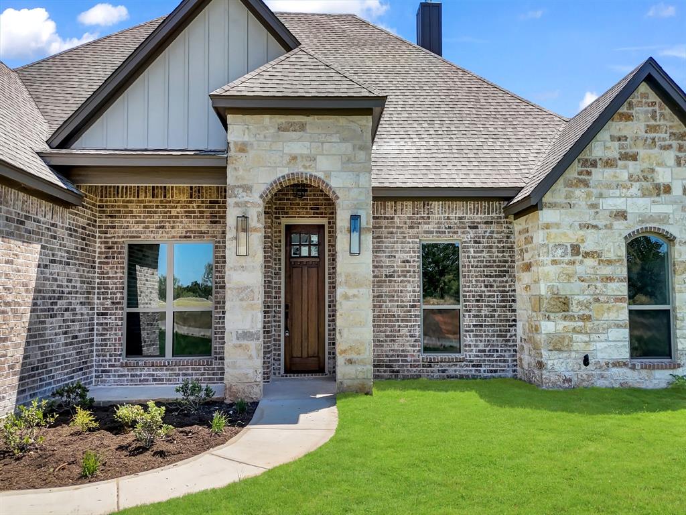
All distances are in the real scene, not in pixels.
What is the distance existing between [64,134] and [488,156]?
728 cm

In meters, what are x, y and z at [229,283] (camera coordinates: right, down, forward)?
(-1.60, 0.37, 7.42)

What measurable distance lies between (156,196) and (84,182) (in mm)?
1132

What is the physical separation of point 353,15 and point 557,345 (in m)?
10.2

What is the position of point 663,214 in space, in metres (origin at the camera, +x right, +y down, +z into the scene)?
(5.12, -0.68, 8.41)

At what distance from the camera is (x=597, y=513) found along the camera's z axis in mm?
3965

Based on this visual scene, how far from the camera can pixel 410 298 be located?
922 cm

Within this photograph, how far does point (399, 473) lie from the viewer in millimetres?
4660

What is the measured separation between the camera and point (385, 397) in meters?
7.47

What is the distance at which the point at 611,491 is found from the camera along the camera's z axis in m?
4.34

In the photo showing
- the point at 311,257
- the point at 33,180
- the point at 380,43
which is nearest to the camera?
the point at 33,180

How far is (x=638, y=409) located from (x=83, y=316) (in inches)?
325

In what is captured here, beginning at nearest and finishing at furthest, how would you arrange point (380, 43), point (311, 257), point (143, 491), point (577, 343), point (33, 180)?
point (143, 491)
point (33, 180)
point (577, 343)
point (311, 257)
point (380, 43)

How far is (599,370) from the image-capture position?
8.21 m

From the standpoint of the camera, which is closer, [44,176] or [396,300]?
[44,176]

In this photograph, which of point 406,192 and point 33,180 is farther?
point 406,192

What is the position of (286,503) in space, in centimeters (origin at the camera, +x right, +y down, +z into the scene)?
(-44, 190, 407)

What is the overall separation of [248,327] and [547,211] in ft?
16.2

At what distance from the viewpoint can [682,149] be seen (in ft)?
28.0

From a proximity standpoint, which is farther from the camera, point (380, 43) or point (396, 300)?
point (380, 43)

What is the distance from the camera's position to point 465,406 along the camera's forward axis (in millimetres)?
7051

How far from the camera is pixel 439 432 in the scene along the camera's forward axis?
230 inches

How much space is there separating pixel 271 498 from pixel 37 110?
8.54m
